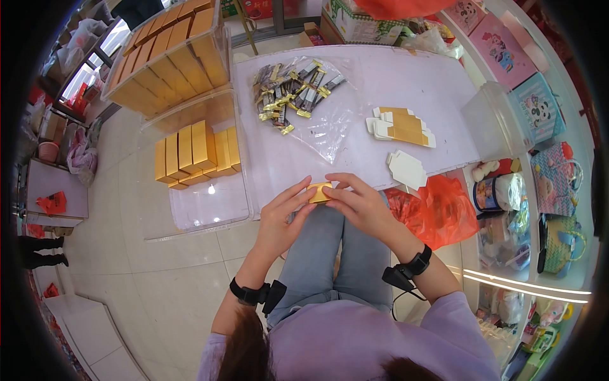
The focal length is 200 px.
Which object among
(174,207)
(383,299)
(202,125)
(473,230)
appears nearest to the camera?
(202,125)

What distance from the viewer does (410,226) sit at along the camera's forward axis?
818 millimetres

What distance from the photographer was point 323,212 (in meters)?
0.469

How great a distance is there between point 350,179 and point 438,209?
0.843 meters

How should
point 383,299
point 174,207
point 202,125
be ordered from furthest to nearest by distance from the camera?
point 383,299
point 174,207
point 202,125

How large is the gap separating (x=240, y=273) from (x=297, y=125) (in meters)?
0.351

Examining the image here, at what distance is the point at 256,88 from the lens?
0.432 meters

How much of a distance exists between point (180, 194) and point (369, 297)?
0.566 m

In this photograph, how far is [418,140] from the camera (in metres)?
0.454

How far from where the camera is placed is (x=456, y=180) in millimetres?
874

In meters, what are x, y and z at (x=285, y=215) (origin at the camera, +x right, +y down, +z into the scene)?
(-0.039, 0.036, 0.297)

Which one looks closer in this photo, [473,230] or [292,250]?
[292,250]

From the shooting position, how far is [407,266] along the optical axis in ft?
1.034

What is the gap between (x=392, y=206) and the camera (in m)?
0.834

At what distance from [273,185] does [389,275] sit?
0.312m

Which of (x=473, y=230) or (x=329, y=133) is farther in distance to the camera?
(x=473, y=230)

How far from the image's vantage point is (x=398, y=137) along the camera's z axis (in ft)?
1.480

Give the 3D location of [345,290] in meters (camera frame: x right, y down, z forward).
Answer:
(0.099, 0.281, 0.498)

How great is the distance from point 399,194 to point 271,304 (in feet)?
2.463

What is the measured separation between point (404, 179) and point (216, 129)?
469mm

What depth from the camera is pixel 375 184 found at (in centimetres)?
45.4

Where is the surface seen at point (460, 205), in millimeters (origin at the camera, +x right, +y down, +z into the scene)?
(772, 67, 786)
